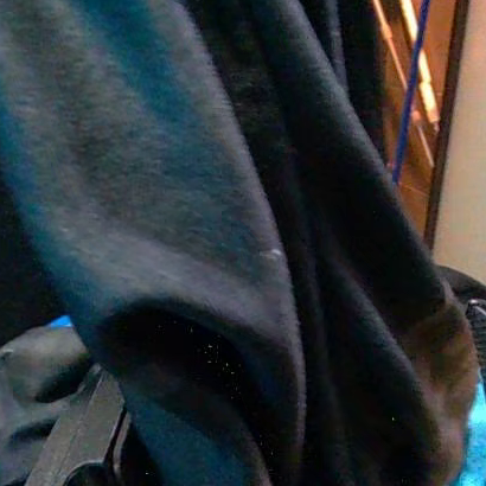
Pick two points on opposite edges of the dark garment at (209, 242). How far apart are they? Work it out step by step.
Physical size ~ 5.0 cm
Edge pixels: (69, 313), (379, 157)
Apparent size = sqrt((379 - 69)**2 + (313 - 157)**2) = 347 px
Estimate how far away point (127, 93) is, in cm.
6.3
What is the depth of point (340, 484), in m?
0.079
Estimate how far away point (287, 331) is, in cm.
6.2
